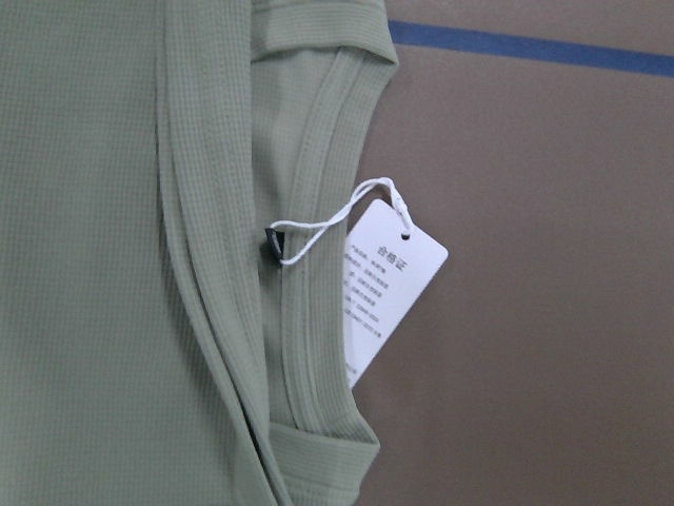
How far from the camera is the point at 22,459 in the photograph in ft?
0.60

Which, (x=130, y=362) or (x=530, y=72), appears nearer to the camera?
(x=130, y=362)

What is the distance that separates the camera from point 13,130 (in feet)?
0.61

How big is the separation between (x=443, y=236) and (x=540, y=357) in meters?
0.07

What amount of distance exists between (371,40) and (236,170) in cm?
7.8

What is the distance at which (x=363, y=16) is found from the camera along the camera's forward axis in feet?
0.67

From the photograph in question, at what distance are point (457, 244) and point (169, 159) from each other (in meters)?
0.12

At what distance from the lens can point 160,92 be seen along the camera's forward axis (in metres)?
0.19

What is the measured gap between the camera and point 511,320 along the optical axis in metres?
0.22

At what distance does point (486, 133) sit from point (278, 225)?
0.10 m

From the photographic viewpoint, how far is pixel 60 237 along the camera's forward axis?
0.19m

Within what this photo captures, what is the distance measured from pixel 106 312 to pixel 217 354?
1.83 inches

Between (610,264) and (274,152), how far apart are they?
0.525ft

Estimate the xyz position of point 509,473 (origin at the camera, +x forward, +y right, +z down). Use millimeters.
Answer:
(214, 75, 98)

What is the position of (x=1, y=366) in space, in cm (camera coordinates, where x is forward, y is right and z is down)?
(18.4, -12.8, 4.4)

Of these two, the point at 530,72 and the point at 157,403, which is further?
the point at 530,72

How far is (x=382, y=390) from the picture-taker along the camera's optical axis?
208 mm

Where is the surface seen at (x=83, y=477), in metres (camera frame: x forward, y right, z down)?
(0.187, -0.098, 0.087)

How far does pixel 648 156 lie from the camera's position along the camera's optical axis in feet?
0.75

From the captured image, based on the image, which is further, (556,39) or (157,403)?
(556,39)

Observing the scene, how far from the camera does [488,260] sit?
0.707 feet
